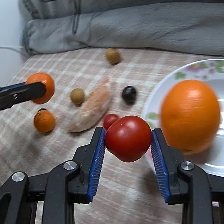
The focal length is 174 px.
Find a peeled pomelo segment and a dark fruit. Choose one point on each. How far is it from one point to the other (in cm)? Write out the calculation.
Peeled pomelo segment: at (94, 108), depth ≈ 23.0 cm
Dark fruit: at (128, 94), depth ≈ 23.9 cm
Offset across the image ≈ 5.0 cm
Depth offset = 23.9 - 23.0 = 0.9 cm
Total distance = sqrt(offset across the image^2 + depth offset^2) = sqrt(5.0^2 + 0.9^2) = 5.1 cm
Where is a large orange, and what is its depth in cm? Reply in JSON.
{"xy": [190, 115], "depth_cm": 13.6}
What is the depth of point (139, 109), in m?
0.237
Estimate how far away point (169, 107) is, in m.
0.152
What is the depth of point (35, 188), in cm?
6.4
